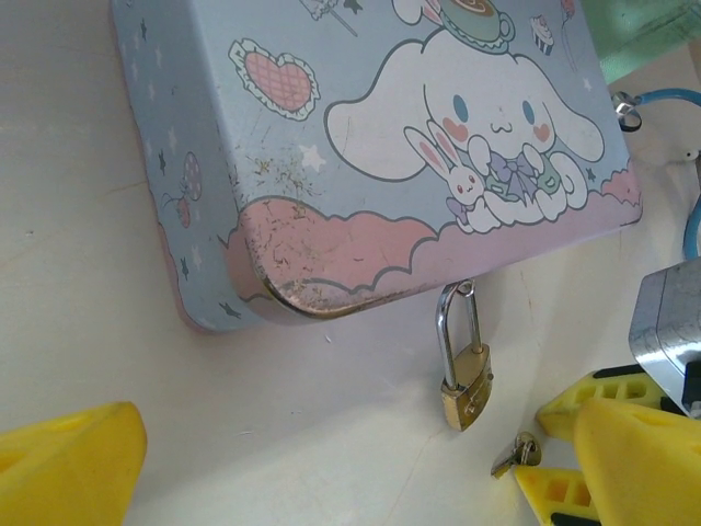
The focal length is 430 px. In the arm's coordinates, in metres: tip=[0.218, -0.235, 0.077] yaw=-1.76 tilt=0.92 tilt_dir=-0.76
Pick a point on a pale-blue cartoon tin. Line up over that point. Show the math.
Pale-blue cartoon tin: pixel (383, 153)
Where the gripper would land: (248, 412)
Gap right in the picture ≈ 0.000 m
Gap up in the picture ≈ 0.059 m
Picture right, in the arm's axes = (cos(yaw), sin(yaw)) = (cos(-1.76), sin(-1.76)) = (-0.188, -0.982)
Picture up, in the arm's axes = (-sin(yaw), cos(yaw)) = (0.982, -0.188)
Move = gap right * picture right + gap up * picture up = 0.000 * (-0.188, -0.982) + 0.059 * (0.982, -0.188) = (0.058, -0.011) m
Target = tip + move = (0.218, -0.235) + (0.058, -0.011) = (0.276, -0.246) m
Distance to move = sqrt(0.058^2 + (-0.011)^2) = 0.059 m
Already lined up (within 0.02 m)? 0.059 >= 0.02, so no
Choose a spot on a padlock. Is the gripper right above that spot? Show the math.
Padlock: pixel (466, 384)
Where the gripper would land: (248, 412)
Gap right in the picture ≈ 0.082 m
Gap up in the picture ≈ 0.009 m
Picture right, in the arm's axes = (cos(yaw), sin(yaw)) = (cos(-1.76), sin(-1.76)) = (-0.188, -0.982)
Picture up, in the arm's axes = (-sin(yaw), cos(yaw)) = (0.982, -0.188)
Move = gap right * picture right + gap up * picture up = 0.082 * (-0.188, -0.982) + 0.009 * (0.982, -0.188) = (-0.007, -0.082) m
Target = tip + move = (0.218, -0.235) + (-0.007, -0.082) = (0.211, -0.317) m
Distance to move = sqrt((-0.007)^2 + (-0.082)^2) = 0.082 m
Lined up (within 0.02 m)? 0.082 >= 0.02, so no
